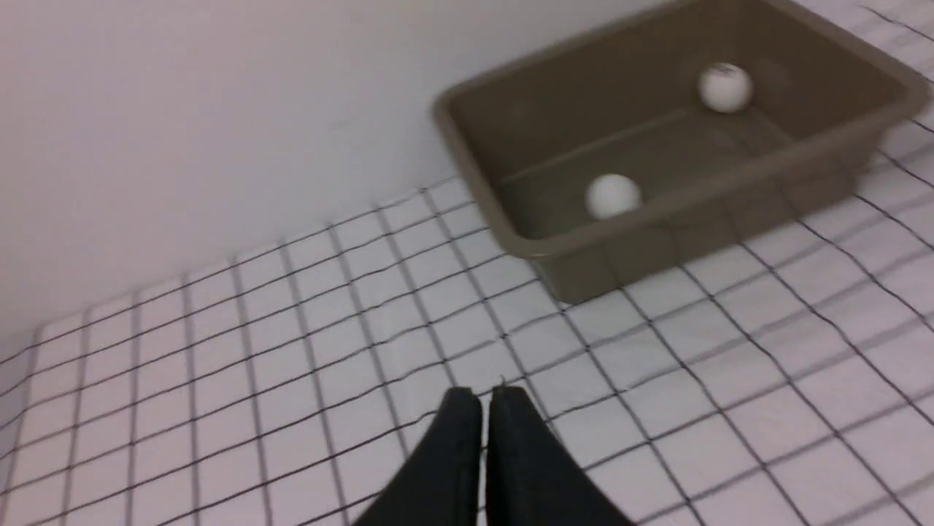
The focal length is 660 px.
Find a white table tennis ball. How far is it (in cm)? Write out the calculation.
Pixel: (724, 82)
Opposite edges: (725, 63), (725, 112)
Size in pixels = 112 − 63 = 49 px
Physical size ≈ 4.3 cm
Depth = focal length × physical size ÷ size in pixels = 660 × 4.3 ÷ 49 = 57.9 cm
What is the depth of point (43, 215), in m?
0.539
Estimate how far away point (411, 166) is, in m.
0.614
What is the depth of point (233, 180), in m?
0.570
